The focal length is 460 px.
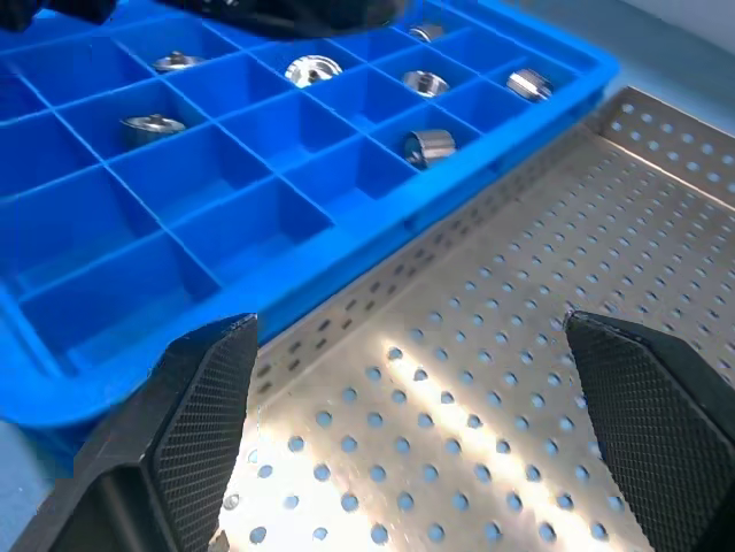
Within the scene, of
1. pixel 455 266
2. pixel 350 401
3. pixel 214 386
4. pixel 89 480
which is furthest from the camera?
pixel 455 266

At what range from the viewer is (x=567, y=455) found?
0.639 feet

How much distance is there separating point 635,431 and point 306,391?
141mm

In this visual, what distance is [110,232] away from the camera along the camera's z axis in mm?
223

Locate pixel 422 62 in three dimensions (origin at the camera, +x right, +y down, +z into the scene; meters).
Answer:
(0.043, -0.151, 0.318)

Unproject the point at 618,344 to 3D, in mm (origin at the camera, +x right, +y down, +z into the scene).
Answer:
(47, 12, 82)

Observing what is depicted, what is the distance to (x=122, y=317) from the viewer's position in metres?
0.194

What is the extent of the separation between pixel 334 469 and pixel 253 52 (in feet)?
0.812

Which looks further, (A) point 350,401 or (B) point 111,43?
(B) point 111,43

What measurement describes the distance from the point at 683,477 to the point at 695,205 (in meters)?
0.331

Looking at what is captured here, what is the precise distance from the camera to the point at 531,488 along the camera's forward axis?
184mm

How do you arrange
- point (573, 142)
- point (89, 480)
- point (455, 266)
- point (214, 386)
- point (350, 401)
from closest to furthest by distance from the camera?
point (89, 480)
point (214, 386)
point (350, 401)
point (455, 266)
point (573, 142)

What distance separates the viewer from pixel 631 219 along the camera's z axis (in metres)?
0.305

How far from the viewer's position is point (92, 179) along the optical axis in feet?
0.661

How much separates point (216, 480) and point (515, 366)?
17.5 cm

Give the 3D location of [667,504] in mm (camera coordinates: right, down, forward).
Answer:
(47, 35, 68)

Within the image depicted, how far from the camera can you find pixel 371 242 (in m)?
0.180

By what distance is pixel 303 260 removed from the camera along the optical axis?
164 mm

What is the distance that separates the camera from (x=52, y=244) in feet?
0.677

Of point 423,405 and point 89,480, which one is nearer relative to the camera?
point 89,480

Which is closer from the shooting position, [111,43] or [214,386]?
[214,386]

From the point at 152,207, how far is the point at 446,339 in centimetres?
16.5

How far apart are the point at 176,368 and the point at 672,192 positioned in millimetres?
369
